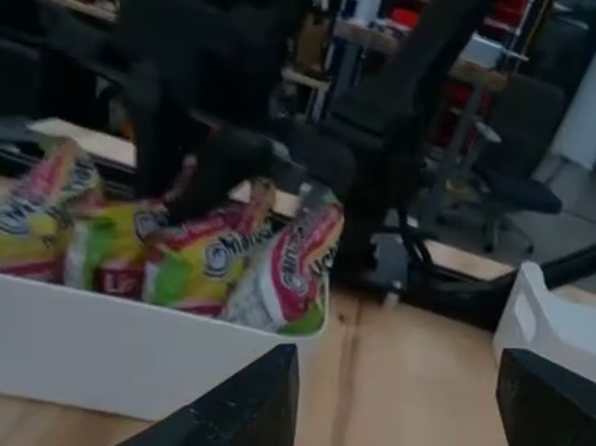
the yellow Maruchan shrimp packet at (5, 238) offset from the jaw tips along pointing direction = 13.0 cm
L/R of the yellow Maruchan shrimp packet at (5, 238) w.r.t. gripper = left
